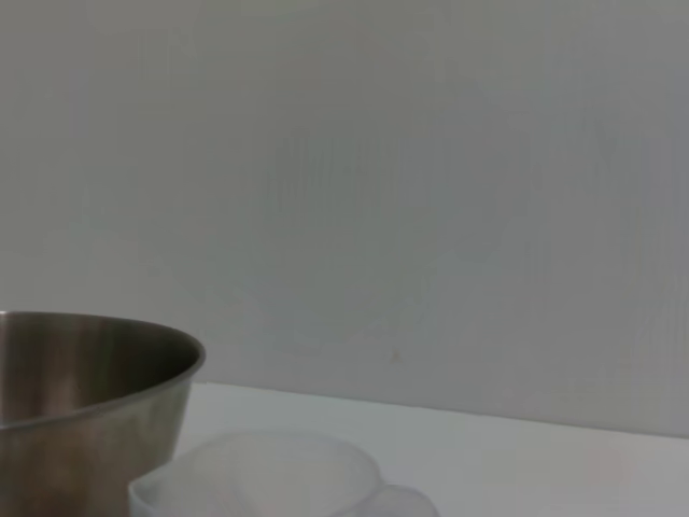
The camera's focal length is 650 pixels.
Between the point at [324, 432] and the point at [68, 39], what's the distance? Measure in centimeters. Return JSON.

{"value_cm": 37.0}

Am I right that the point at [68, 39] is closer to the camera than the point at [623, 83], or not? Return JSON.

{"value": false}

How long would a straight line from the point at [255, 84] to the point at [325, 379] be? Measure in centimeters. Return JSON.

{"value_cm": 23.9}

